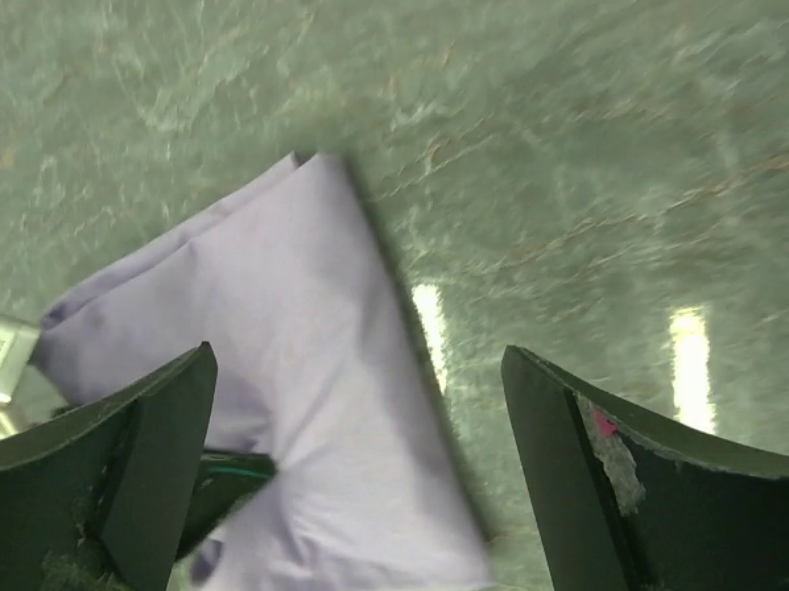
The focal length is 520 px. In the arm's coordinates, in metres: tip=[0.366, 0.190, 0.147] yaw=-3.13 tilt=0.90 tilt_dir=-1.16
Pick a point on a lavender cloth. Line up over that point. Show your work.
Lavender cloth: pixel (275, 276)
Spot straight below the gripper: (475, 312)
Error right in the picture: about -0.124 m
Error up in the picture: about 0.018 m
Picture right, in the arm's axes = (cos(yaw), sin(yaw)) = (cos(-3.13), sin(-3.13)) = (-1.000, -0.012)
Picture up, in the arm's axes = (-sin(yaw), cos(yaw)) = (0.012, -1.000)
Move = error right * picture right + error up * picture up = -0.124 * (-1.000, -0.012) + 0.018 * (0.012, -1.000) = (0.124, -0.017) m
Target = tip + move = (0.366, 0.190) + (0.124, -0.017) = (0.490, 0.173) m
Length of the move = sqrt(0.124^2 + (-0.017)^2) = 0.125 m
Lined up already (within 0.02 m)? 0.125 >= 0.02, so no
